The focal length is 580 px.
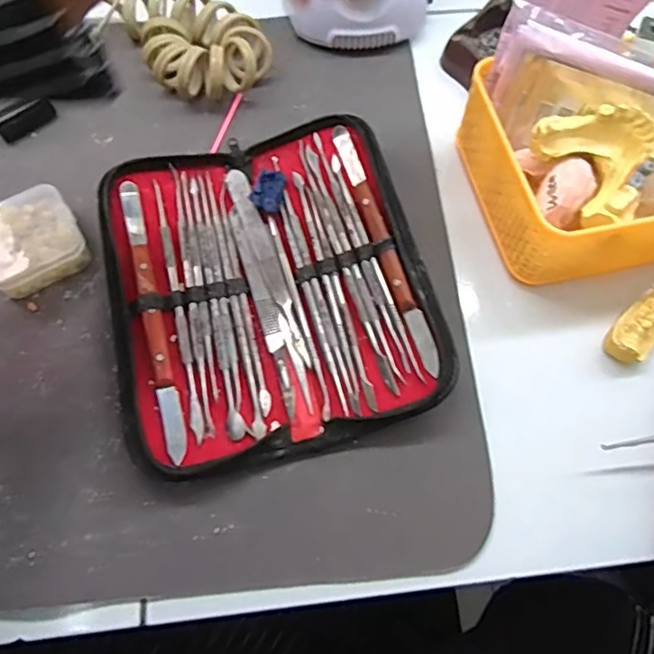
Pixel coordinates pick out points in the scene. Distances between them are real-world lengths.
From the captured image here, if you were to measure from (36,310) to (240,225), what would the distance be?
0.127m

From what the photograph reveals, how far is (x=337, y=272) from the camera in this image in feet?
1.106

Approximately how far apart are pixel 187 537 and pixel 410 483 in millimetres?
116

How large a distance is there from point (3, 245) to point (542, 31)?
32.9 centimetres

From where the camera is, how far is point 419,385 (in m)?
0.308

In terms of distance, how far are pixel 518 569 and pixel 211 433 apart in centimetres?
16.8

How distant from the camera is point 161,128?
39.2 cm

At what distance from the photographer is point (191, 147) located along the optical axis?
1.272ft

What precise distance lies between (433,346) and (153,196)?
19.3 centimetres

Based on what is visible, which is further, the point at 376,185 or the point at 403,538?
the point at 376,185

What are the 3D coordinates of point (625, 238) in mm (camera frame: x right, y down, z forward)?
(165, -50, 313)

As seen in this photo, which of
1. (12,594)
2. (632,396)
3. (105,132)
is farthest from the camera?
(105,132)

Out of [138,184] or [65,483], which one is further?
[138,184]

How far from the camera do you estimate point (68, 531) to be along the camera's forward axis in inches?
11.69

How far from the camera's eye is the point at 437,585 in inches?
11.52

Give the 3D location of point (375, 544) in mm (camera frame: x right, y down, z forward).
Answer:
(25, 107, 299)

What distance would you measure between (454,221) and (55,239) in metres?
0.244

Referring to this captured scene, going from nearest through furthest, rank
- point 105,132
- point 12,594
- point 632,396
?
point 12,594 < point 632,396 < point 105,132

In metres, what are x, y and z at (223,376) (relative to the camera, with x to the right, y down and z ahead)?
(-0.056, 0.025, 0.320)

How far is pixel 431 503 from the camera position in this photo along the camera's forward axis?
1.005 feet

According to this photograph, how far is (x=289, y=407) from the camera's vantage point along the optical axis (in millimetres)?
317

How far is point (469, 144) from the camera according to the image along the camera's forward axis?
361 mm
